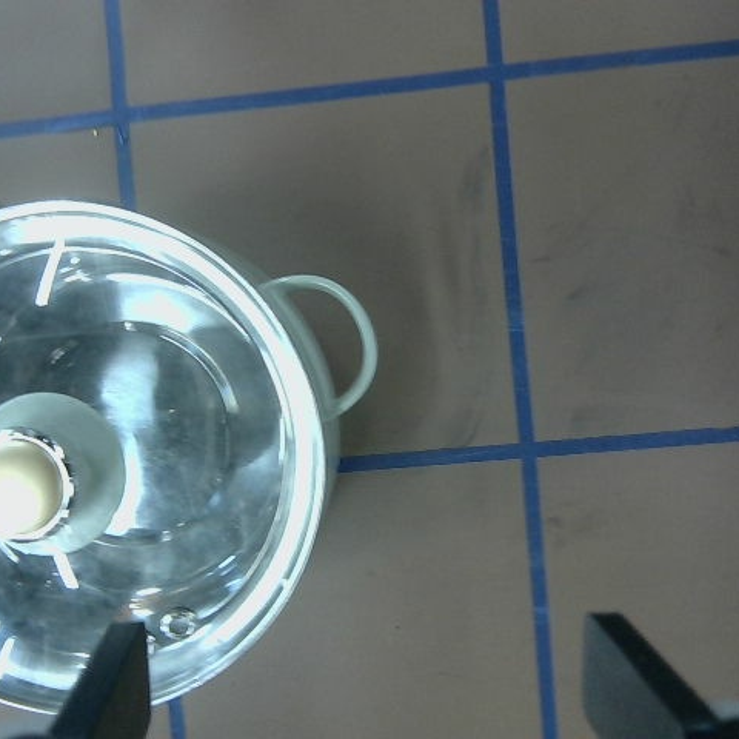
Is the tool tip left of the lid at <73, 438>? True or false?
false
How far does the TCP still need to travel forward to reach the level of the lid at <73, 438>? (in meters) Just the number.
0.135
